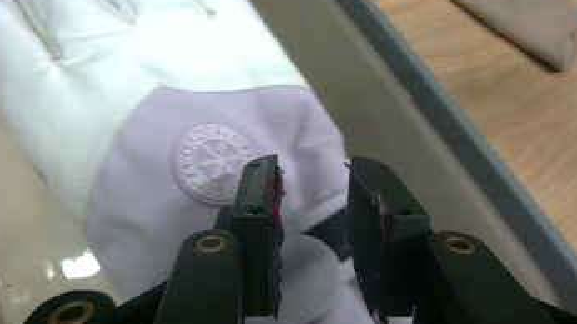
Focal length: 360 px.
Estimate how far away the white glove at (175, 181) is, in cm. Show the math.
Physical size ≈ 8.9 cm
Opposite edges: (86, 239), (313, 92)
Size in the image = √((313 - 86)² + (239 - 92)²) = 270 px
Distance from the camera = focal length · physical size / size in the image = 360 · 8.9 / 270 = 11.9 cm
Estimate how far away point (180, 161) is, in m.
0.103
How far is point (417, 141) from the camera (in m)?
0.144
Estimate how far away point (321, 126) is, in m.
0.129
